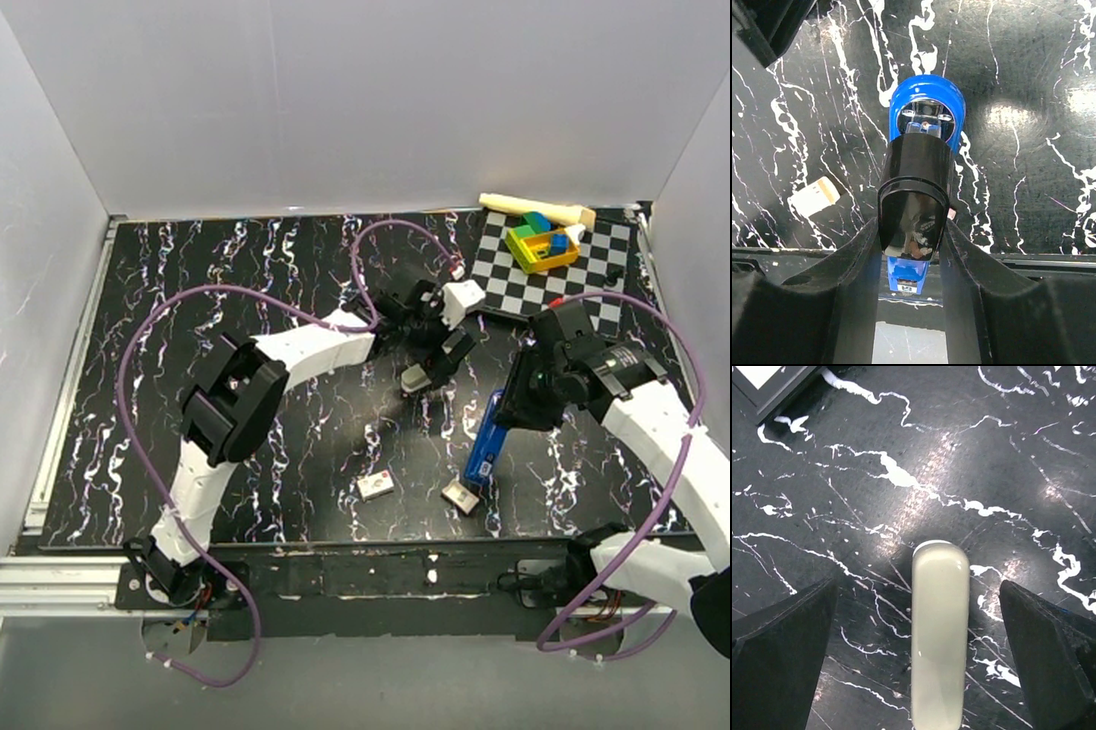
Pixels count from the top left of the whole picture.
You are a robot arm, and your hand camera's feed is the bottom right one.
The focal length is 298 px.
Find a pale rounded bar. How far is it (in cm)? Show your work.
Position in the image: (940, 623)
Edges: (911, 634), (967, 634)
Span in pixels = 967 - 911 = 56 px
Physical span ~ 2.7 cm
Depth = focal length * physical span / span in pixels = 298 * 2.7 / 56 = 14.4 cm
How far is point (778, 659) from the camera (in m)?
0.091
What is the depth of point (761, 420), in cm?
16.7
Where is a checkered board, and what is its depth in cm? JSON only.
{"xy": [753, 392], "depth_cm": 16.6}
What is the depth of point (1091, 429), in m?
0.190
